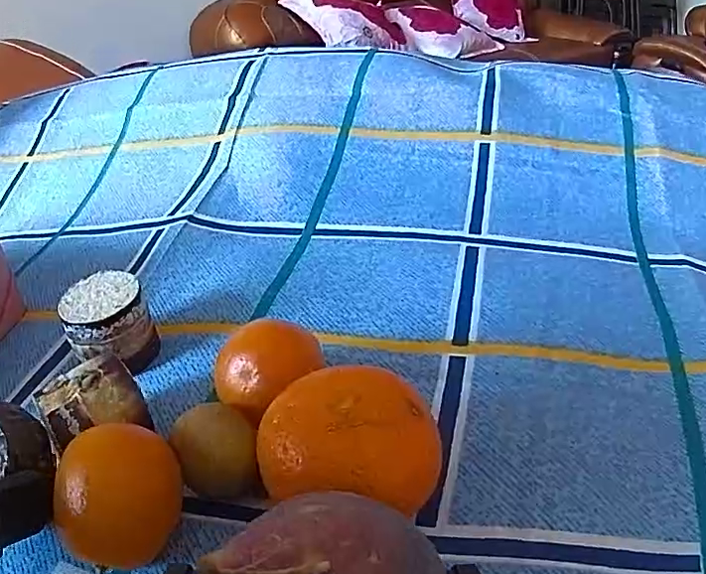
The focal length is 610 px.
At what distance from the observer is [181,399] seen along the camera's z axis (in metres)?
0.203

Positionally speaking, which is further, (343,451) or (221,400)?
(221,400)

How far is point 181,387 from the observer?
0.207 m

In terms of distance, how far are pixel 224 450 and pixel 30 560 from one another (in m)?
0.068

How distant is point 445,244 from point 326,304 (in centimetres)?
6.5

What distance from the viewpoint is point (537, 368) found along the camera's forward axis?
198 mm

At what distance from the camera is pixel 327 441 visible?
0.462 feet

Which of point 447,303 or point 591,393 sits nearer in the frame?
point 591,393

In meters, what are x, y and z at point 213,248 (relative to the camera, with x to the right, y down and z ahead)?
(-0.065, -0.019, 0.286)

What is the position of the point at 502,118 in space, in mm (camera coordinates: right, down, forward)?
(82, -96, 325)

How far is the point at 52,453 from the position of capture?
15.3cm

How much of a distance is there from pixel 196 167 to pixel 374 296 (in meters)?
0.167

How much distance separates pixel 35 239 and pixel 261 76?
174mm

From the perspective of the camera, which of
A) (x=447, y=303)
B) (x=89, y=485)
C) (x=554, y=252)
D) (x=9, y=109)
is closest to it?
(x=89, y=485)

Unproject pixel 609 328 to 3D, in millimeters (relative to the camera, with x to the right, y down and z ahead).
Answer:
(96, 12, 215)

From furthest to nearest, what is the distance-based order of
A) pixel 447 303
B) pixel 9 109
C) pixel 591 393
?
pixel 9 109, pixel 447 303, pixel 591 393

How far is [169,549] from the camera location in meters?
0.149

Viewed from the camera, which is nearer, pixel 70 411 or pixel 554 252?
pixel 70 411

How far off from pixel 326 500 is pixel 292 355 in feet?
0.236

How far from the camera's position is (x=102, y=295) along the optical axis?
21.4 cm

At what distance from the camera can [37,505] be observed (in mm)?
136

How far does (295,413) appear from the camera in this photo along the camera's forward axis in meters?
0.149

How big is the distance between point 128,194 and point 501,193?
21.4 cm
